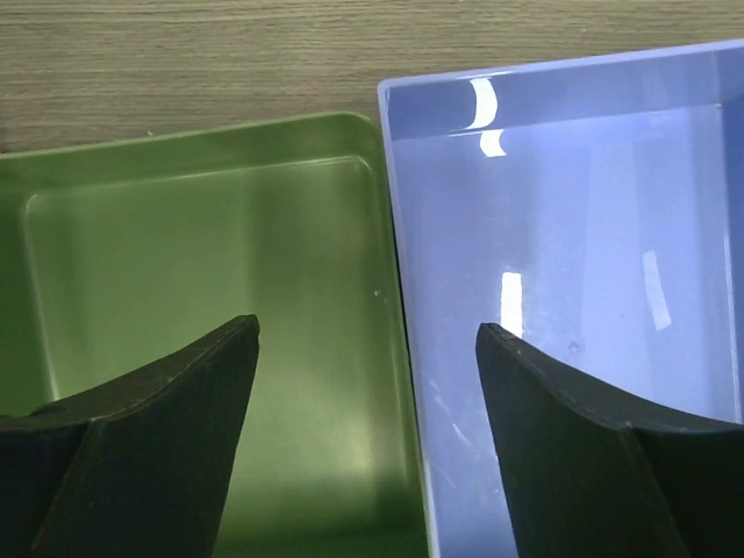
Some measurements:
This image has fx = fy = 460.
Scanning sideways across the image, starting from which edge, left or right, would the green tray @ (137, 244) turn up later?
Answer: right
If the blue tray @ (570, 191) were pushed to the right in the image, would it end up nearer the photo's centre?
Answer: no
